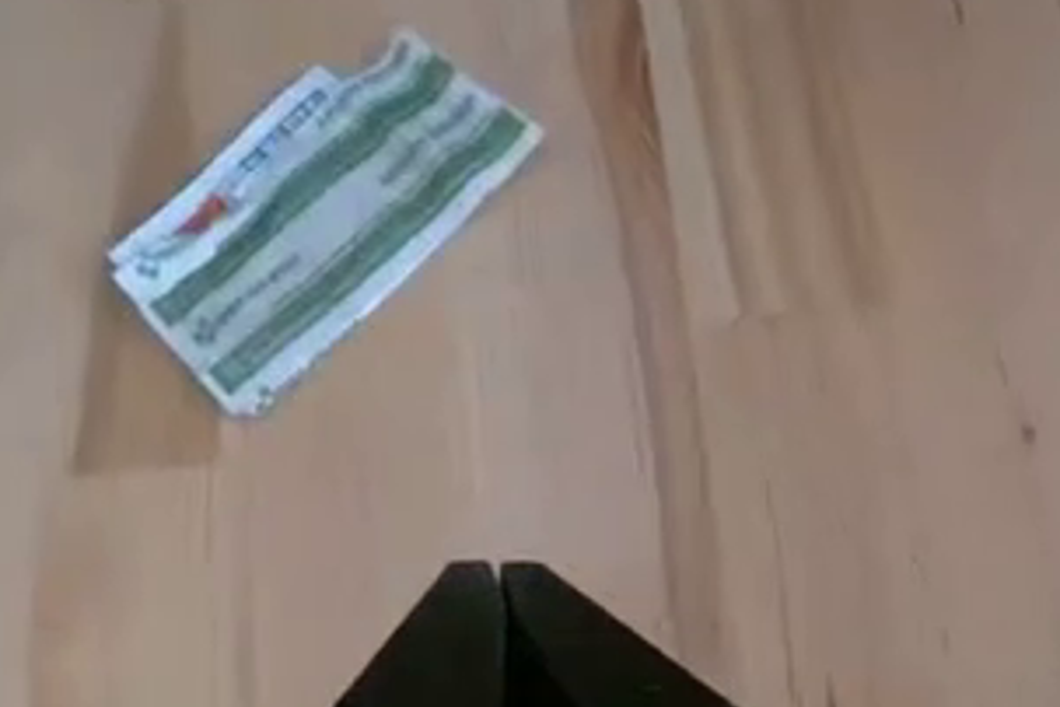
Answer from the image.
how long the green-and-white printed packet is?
about 8.5 centimeters
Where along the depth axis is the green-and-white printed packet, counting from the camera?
about 24.0 centimeters
